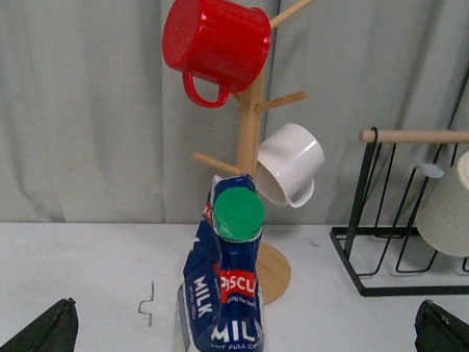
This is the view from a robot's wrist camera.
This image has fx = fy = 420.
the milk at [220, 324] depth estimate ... 0.26 metres
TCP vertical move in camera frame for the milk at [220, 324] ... Down
